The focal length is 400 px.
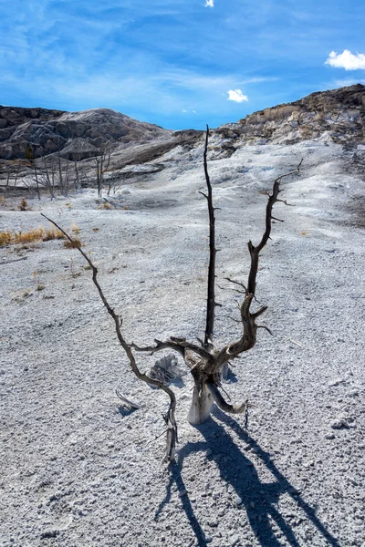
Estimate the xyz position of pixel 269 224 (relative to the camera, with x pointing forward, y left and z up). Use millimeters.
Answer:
(2740, -591, 331)

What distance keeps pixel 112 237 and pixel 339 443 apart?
31.7 ft

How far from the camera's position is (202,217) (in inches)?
601

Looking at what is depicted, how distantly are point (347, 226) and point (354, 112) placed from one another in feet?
72.8

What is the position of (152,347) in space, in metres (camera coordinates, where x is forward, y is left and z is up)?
(3.27, 0.24, -0.60)

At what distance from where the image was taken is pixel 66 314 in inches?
268

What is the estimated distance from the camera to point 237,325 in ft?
19.3

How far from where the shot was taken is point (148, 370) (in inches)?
190

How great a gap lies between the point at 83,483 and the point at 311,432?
1.98m

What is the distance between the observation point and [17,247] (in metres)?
11.6

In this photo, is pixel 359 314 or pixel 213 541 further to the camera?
pixel 359 314

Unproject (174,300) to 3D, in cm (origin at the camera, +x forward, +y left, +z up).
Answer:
(684, 13, -46)

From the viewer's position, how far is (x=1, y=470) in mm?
3613

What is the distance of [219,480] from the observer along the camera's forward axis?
3.12 metres

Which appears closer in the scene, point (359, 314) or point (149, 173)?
point (359, 314)

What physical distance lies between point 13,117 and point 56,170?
97.5 feet

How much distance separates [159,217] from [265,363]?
10950 mm

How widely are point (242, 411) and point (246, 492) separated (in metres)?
0.59

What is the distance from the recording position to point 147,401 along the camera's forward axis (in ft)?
13.9

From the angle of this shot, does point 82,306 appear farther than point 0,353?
Yes

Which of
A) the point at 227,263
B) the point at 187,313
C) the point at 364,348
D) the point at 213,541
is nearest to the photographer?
the point at 213,541

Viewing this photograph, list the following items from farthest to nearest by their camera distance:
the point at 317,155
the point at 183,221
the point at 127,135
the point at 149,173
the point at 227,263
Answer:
the point at 127,135 → the point at 149,173 → the point at 317,155 → the point at 183,221 → the point at 227,263

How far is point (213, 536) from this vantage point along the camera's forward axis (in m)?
2.71
